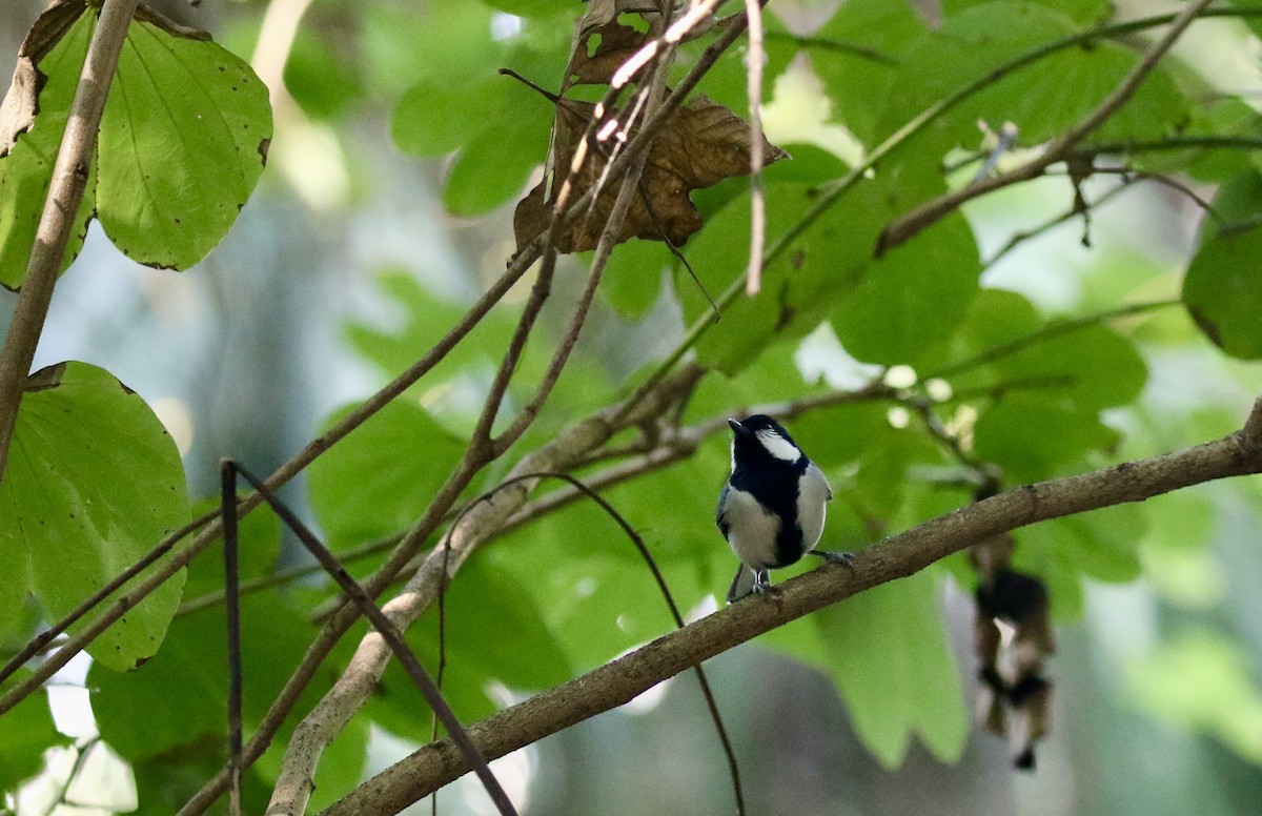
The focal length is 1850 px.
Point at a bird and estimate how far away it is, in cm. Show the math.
Position in the image: (771, 505)
Edges: (769, 416), (769, 588)
Apparent span = 588 − 416 = 172 px
True span ≈ 10.1 cm
Depth = focal length × true span ÷ apparent span = 1850 × 10.1 ÷ 172 = 108.6 cm
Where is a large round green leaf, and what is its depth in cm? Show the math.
Position in the image: (179, 146)
Edges: (162, 265), (195, 38)
Apparent span = √((195 − 162)² + (265 − 38)²) = 229 px
True span ≈ 11.6 cm
Depth = focal length × true span ÷ apparent span = 1850 × 11.6 ÷ 229 = 93.7 cm
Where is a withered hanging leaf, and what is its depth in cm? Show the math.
Position in the image: (662, 182)
Edges: (512, 225), (765, 139)
Apparent span = √((765 − 512)² + (225 − 139)²) = 267 px
True span ≈ 12.9 cm
Depth = focal length × true span ÷ apparent span = 1850 × 12.9 ÷ 267 = 89.4 cm
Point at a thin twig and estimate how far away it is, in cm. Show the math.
Position in the image: (1046, 334)
Edges: (925, 374), (1180, 302)
Apparent span = √((1180 − 925)² + (374 − 302)²) = 265 px
True span ≈ 17.1 cm
Depth = focal length × true span ÷ apparent span = 1850 × 17.1 ÷ 265 = 119.4 cm
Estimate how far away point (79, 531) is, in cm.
88.3
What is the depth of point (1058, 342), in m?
1.229
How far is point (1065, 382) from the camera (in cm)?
121.3
